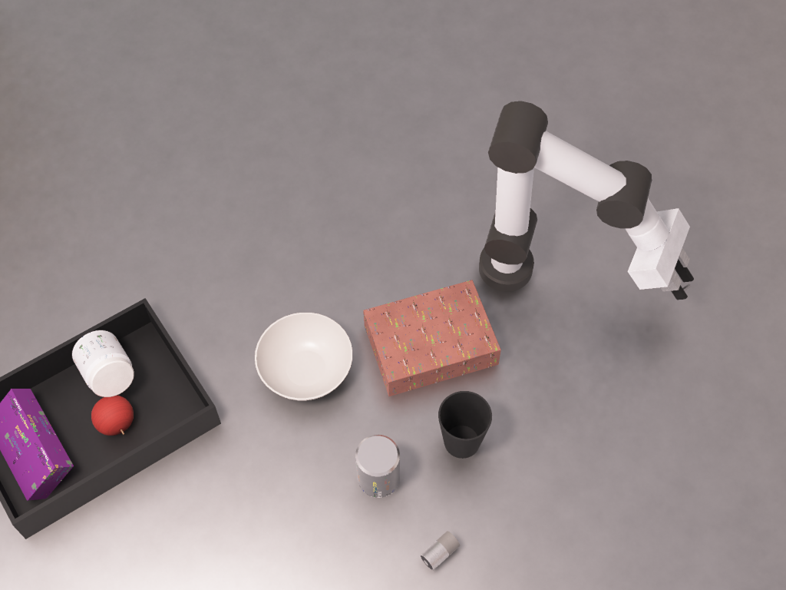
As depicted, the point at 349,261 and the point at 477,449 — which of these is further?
the point at 349,261

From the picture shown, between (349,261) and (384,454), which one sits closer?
(384,454)

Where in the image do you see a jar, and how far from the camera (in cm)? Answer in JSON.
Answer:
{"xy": [103, 363], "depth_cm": 193.2}

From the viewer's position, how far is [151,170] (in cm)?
229.9

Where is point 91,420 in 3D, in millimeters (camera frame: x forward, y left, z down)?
(2023, 539, 224)

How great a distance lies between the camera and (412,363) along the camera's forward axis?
2.011m

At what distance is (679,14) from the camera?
2.501 m

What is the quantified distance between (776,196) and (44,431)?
146.4cm

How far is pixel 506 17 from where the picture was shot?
250.1 cm

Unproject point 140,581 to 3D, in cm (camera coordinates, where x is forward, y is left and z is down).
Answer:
(188.2, 42.1, 47.5)

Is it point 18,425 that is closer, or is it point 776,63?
point 18,425

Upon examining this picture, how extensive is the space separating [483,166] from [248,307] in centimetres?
56.3

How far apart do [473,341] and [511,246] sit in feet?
0.597

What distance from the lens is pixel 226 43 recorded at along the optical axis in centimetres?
246.8

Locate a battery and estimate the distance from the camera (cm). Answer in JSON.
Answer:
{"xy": [440, 550], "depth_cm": 187.1}

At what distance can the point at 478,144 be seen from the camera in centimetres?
232.8

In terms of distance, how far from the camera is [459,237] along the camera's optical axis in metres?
2.215

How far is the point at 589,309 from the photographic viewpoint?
213.3 centimetres

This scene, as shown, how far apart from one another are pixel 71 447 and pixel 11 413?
0.121m
